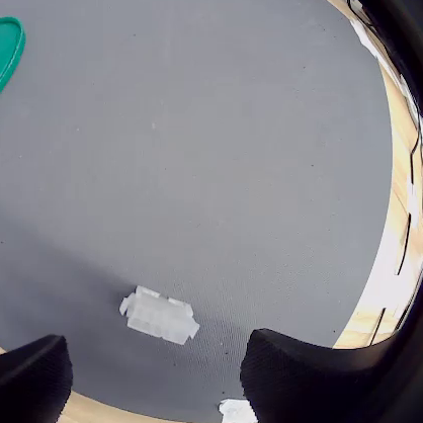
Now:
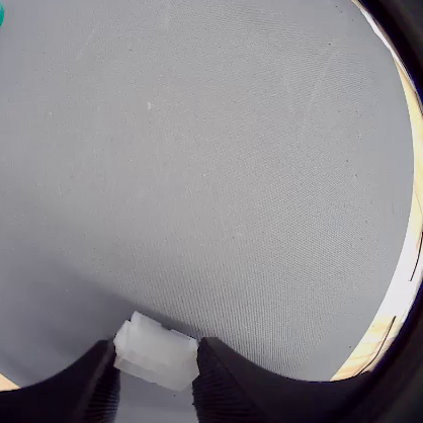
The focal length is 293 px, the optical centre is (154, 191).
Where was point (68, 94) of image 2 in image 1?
[90, 113]
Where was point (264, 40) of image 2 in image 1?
[251, 65]
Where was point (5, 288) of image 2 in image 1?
[31, 274]
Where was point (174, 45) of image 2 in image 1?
[176, 72]
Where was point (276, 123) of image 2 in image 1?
[258, 136]
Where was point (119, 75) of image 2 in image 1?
[132, 98]
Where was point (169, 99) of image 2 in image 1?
[171, 119]
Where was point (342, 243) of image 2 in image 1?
[320, 236]
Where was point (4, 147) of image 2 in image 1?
[35, 154]
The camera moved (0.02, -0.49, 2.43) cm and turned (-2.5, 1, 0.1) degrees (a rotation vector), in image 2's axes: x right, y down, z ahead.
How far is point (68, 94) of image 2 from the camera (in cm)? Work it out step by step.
In image 1: (90, 113)
Lens distortion: too large to triangulate
Estimated depth ≈ 8.6 cm
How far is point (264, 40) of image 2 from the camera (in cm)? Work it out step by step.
In image 1: (251, 65)
Lens distortion: too large to triangulate
Estimated depth ≈ 8.6 cm
